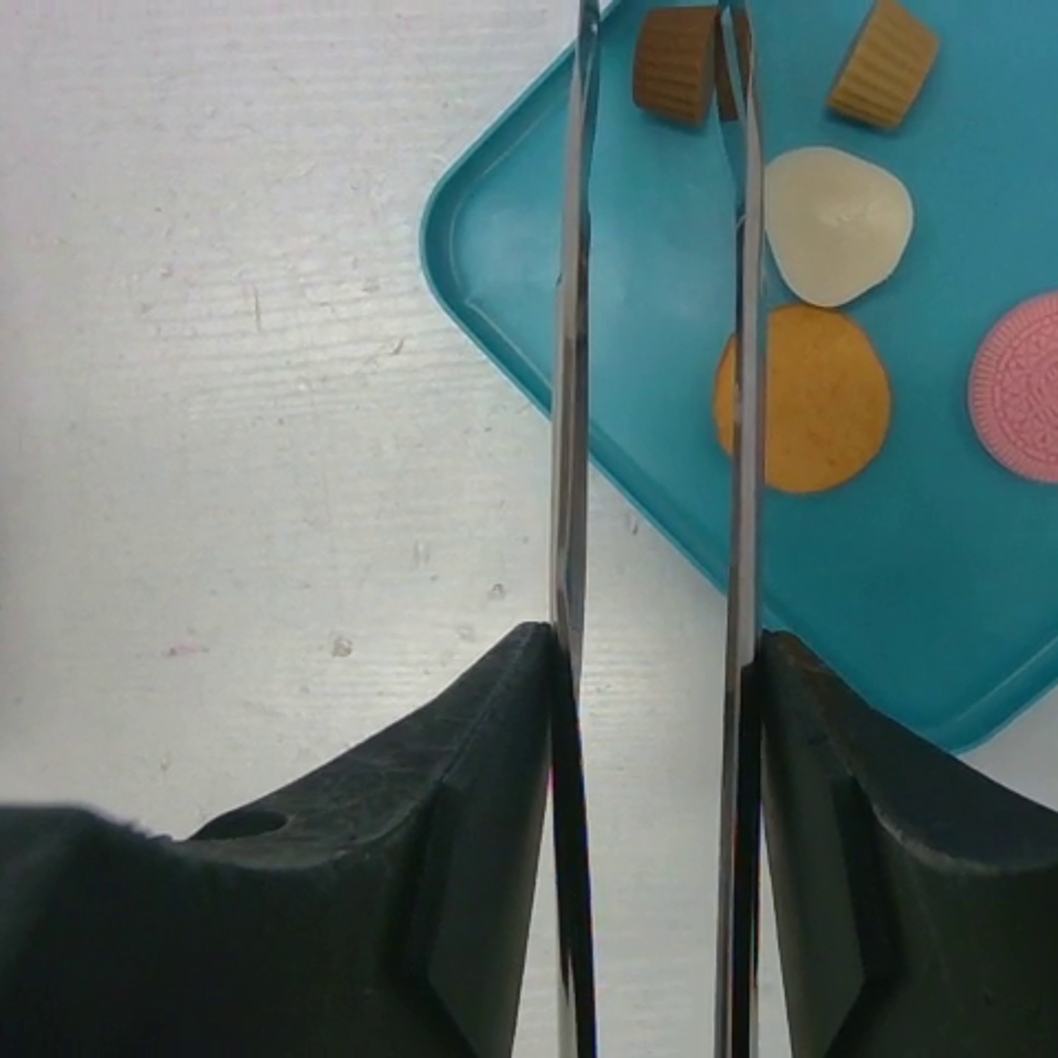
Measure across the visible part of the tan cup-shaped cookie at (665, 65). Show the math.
Real size ≈ 1.7 cm
Endpoints: (636, 65), (713, 67)
Size in pixels = √((713 − 636)² + (67 − 65)²) = 77 px
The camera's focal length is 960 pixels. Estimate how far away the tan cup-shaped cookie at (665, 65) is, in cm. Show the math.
Distance from the camera = focal length × real size / size in pixels = 960 × 1.7 / 77 = 21.2 cm
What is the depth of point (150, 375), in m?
0.23
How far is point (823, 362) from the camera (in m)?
0.22
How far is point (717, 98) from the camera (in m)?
0.22
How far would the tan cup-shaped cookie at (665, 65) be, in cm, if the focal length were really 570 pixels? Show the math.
Distance from the camera = focal length × real size / size in pixels = 570 × 1.7 / 77 = 12.6 cm
